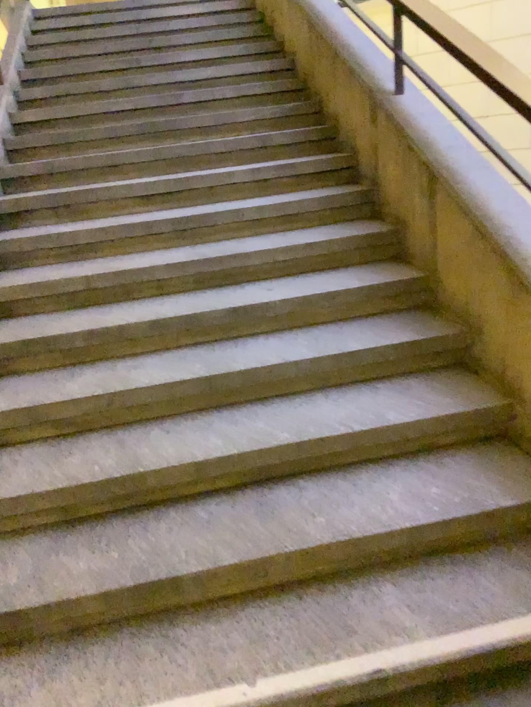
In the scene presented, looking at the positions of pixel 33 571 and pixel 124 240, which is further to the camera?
pixel 124 240

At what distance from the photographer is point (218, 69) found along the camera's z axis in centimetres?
423

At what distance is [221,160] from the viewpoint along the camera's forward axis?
3.36 metres

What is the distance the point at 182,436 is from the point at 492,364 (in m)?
1.13

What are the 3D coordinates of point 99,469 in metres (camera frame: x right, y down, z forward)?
(-0.53, 0.40, 1.89)

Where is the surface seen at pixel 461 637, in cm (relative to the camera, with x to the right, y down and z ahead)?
(50, 74, 149)

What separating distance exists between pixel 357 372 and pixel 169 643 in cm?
115

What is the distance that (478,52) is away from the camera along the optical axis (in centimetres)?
206

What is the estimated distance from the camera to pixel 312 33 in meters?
3.57

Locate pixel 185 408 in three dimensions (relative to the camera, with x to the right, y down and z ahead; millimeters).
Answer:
(-295, 235, 2186)

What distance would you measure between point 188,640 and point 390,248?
187 centimetres

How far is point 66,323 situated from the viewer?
2395 millimetres

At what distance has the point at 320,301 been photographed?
8.20ft

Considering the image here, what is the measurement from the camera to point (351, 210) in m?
3.03

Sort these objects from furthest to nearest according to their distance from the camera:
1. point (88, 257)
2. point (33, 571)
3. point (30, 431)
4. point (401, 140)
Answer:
point (88, 257) → point (401, 140) → point (30, 431) → point (33, 571)

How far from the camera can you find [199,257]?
2.72 m

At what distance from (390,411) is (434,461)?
0.22 metres

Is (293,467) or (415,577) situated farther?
(293,467)

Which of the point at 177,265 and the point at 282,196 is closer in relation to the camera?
the point at 177,265

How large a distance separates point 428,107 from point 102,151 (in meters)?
1.91

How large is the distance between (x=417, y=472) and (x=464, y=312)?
679 millimetres

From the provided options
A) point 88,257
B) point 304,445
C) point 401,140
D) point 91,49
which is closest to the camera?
point 304,445

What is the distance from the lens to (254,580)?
1.73 meters
